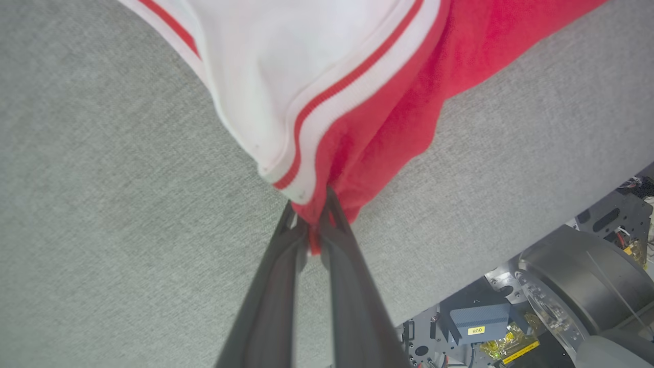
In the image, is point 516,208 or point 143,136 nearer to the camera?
point 143,136

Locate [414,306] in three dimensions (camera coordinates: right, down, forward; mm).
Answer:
(63, 93, 178)

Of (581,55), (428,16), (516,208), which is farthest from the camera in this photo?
(516,208)

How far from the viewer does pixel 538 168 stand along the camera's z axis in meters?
0.146

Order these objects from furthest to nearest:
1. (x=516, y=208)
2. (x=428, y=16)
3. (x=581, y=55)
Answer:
(x=516, y=208)
(x=581, y=55)
(x=428, y=16)

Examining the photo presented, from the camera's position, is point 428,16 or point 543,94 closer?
point 428,16

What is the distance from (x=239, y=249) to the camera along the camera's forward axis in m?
0.143

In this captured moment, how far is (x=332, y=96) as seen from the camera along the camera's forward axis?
0.104 m

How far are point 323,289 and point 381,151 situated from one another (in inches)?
3.62

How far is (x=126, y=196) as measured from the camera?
5.03 inches

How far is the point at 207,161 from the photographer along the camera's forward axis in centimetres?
12.5

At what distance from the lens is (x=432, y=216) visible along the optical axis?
14.9 centimetres

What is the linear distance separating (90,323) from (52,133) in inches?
4.89

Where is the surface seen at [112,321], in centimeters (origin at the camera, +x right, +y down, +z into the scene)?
(-13.8, 9.3, 15.3)

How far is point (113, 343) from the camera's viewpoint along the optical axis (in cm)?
16.0

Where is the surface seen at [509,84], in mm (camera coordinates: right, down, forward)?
(94, -48, 126)

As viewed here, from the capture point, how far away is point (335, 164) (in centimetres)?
11.5

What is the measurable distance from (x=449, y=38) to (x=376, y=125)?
0.163ft

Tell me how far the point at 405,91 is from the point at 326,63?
0.038 metres

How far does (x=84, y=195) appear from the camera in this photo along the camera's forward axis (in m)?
0.126

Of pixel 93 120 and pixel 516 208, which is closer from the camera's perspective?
pixel 93 120

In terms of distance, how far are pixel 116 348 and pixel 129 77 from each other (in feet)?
0.587

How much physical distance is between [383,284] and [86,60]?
7.95 inches
